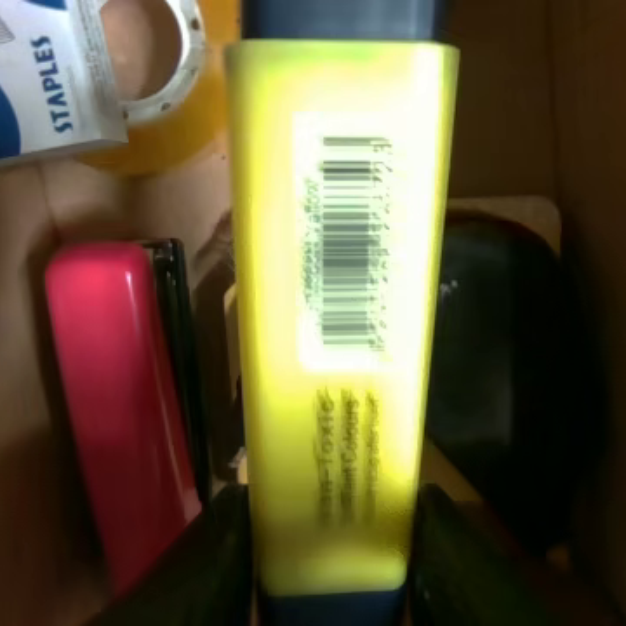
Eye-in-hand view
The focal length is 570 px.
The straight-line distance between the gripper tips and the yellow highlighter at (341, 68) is 7.0 cm.
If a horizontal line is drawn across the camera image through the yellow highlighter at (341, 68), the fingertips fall below it.
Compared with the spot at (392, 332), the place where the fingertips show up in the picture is lower.
